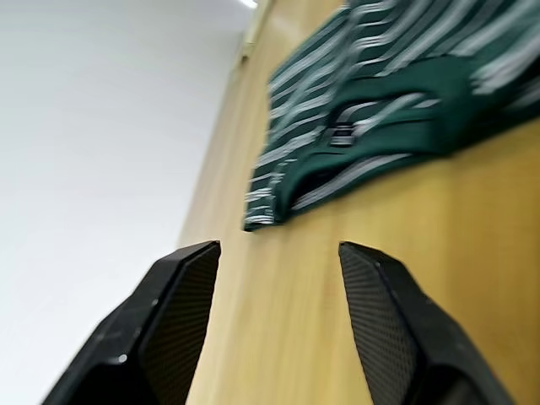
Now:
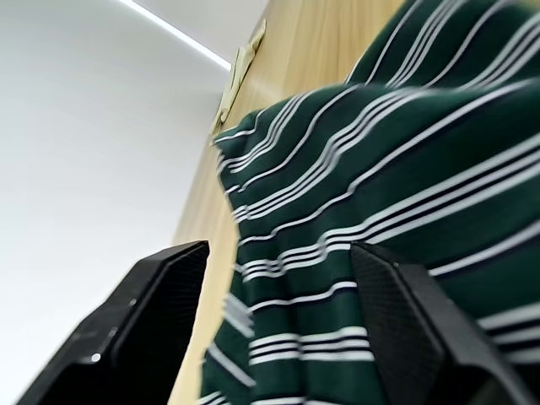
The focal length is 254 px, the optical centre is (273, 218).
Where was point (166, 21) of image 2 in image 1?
out of view
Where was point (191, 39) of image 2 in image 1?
out of view
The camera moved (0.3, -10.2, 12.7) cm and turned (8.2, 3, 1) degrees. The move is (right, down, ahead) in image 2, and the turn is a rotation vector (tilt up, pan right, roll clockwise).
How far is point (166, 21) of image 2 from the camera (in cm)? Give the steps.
Same point in image 1: out of view, so can't triangulate
Depth ≈ 78.9 cm
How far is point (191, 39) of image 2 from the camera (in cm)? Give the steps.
Same point in image 1: out of view, so can't triangulate
Depth ≈ 81.5 cm
